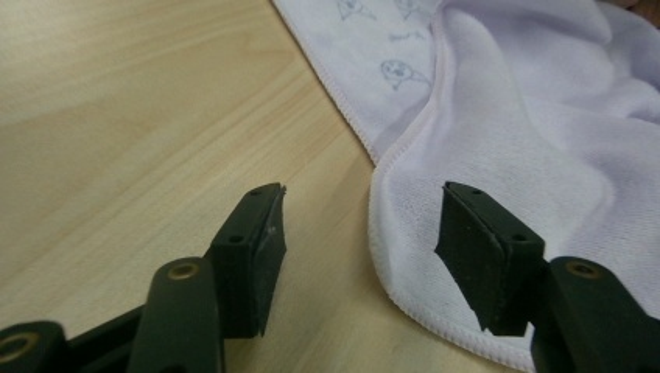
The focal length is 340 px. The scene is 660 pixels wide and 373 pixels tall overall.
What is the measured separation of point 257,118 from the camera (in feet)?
0.480

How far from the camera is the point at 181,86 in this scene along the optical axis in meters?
0.140

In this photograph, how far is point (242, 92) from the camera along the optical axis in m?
0.150

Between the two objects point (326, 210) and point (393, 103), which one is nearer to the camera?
point (326, 210)

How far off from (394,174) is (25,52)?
0.487 feet

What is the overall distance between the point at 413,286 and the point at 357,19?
0.536 feet

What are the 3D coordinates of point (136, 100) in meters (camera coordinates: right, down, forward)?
(-0.075, -0.033, 0.130)

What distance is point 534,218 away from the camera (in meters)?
0.160

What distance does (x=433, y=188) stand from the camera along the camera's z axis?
0.482ft

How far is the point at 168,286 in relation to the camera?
0.060m

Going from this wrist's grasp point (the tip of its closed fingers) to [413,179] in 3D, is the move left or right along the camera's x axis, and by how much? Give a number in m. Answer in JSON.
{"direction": "right", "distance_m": 0.027}

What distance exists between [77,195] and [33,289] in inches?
1.16

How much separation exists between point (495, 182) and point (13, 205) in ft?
0.605

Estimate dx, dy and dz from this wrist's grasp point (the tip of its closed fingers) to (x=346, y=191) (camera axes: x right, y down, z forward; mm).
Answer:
(-3, -5, 30)

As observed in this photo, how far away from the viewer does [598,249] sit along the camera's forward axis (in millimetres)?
161

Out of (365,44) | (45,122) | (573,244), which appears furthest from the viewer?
(365,44)

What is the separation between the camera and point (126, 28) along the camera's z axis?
14.5 centimetres

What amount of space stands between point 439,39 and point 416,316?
0.572 ft

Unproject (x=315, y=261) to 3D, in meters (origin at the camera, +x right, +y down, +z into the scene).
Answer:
(-0.005, 0.027, 0.124)

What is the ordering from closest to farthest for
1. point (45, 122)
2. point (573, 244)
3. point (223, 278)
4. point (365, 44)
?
point (223, 278)
point (45, 122)
point (573, 244)
point (365, 44)

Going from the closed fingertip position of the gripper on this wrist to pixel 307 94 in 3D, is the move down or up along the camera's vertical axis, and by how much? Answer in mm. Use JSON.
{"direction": "up", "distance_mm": 53}

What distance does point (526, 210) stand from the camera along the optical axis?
0.160 metres

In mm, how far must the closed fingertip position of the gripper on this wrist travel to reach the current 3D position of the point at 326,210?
25

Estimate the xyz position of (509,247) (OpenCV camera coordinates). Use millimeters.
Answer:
(36, 12, 68)

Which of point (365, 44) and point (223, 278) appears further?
point (365, 44)

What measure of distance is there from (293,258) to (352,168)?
51mm
